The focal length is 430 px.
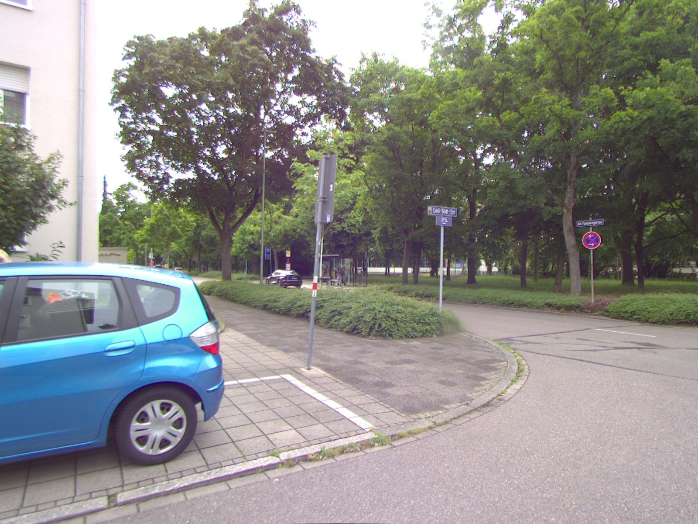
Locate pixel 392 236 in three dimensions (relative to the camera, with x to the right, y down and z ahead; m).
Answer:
(3.39, -1.88, 33.33)

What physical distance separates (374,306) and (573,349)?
13.4 ft

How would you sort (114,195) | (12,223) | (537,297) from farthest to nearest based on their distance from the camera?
1. (114,195)
2. (537,297)
3. (12,223)

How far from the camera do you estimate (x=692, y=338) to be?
9865 millimetres

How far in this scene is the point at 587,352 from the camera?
7991mm

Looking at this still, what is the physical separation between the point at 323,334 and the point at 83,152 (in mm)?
7557

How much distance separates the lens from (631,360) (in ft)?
24.2

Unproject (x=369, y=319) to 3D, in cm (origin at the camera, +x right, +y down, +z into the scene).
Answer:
(46, 123, 956)

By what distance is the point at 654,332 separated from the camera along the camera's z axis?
10.8 metres

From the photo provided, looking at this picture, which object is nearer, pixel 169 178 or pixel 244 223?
pixel 169 178

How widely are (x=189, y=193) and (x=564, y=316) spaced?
2095 centimetres

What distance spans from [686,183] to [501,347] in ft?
50.7

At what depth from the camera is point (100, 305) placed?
443 cm

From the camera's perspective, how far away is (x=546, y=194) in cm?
2170

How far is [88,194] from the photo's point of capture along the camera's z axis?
35.1 ft

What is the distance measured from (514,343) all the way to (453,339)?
1254 mm

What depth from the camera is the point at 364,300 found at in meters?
10.2

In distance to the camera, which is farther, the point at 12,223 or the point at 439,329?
the point at 439,329

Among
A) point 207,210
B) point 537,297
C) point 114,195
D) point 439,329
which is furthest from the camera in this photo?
point 114,195

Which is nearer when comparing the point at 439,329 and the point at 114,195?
the point at 439,329

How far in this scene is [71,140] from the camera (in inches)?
416

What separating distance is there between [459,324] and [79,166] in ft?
34.8

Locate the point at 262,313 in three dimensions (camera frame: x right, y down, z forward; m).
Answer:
(-2.51, 1.44, 12.38)
